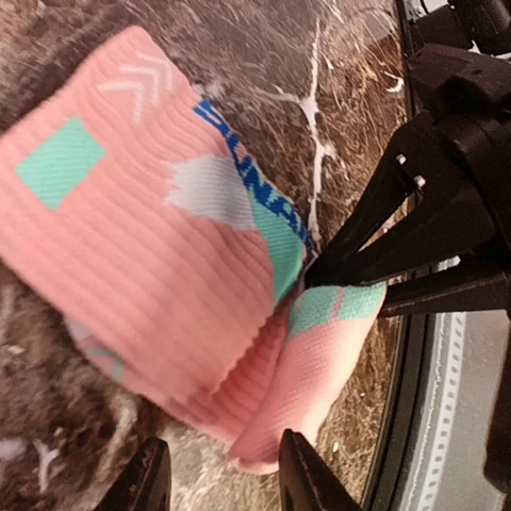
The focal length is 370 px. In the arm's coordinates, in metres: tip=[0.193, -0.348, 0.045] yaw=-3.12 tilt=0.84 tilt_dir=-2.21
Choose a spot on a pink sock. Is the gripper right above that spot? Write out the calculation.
Pink sock: pixel (152, 267)
Where the gripper would land: (184, 430)
Error right in the image ≈ -0.015 m
Error up in the image ≈ 0.050 m
Image right, in the arm's axes = (cos(yaw), sin(yaw)) = (cos(-3.12), sin(-3.12)) = (-1.000, -0.022)
Image up, in the arm's axes = (-sin(yaw), cos(yaw)) = (0.022, -1.000)
Move = error right × image right + error up × image up = -0.015 × (-1.000, -0.022) + 0.050 × (0.022, -1.000) = (0.016, -0.050) m
Goal = tip + move = (0.193, -0.348) + (0.016, -0.050) = (0.209, -0.398) m
Length of the move = √(0.016² + (-0.050)²) = 0.052 m
Lined up (within 0.02 m)? 0.052 ≥ 0.02, so no
